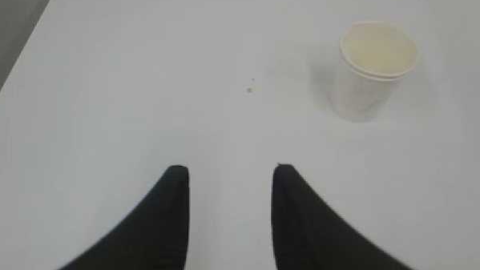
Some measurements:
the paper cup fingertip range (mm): 344
